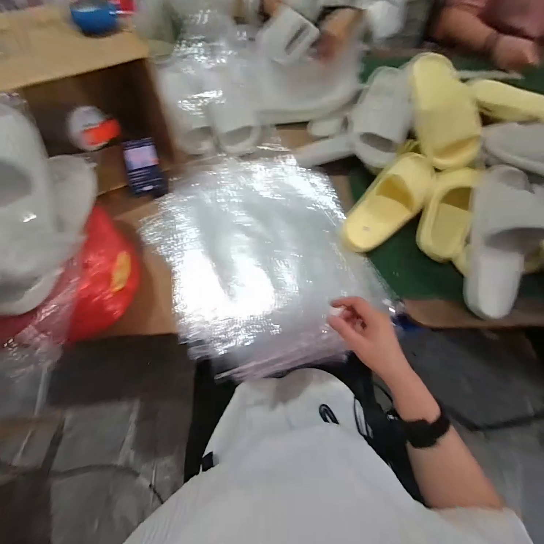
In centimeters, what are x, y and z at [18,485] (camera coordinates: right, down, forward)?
(-80.6, 68.0, 87.2)

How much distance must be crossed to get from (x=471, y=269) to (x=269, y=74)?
2.407 ft

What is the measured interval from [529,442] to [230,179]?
5.171ft

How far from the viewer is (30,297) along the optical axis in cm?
38.7

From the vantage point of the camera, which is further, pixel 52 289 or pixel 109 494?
pixel 109 494

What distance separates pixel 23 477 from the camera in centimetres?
89.2

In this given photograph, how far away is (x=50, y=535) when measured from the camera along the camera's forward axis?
88.2 centimetres

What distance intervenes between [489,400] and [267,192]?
4.351 ft

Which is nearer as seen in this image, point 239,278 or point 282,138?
point 239,278

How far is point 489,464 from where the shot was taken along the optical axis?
1015 mm

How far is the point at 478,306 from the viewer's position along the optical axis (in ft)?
1.57

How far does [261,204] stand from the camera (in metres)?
0.61

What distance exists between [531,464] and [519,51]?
1.56 meters

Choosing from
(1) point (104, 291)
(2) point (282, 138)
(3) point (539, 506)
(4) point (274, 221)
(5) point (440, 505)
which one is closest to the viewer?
(5) point (440, 505)

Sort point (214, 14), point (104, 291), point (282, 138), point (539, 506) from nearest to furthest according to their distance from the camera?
point (104, 291) → point (282, 138) → point (214, 14) → point (539, 506)

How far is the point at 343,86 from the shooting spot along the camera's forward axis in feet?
2.41

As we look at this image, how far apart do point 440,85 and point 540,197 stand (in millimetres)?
300

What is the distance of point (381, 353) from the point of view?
390mm

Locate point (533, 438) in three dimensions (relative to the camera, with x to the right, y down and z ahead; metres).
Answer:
(1.080, 0.686, 1.131)

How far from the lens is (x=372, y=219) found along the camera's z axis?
0.56m

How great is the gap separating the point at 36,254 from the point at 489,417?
1607 millimetres

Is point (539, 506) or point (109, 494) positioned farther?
point (539, 506)

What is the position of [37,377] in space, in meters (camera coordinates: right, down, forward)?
(-0.934, 0.422, 1.092)
